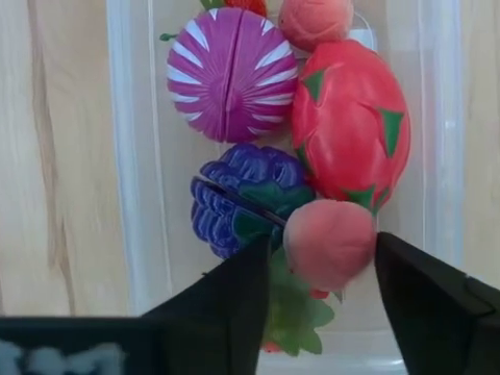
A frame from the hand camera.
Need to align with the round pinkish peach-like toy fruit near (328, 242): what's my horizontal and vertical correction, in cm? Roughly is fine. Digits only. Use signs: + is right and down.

[0, -1]

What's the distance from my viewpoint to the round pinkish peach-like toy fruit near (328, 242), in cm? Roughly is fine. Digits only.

9

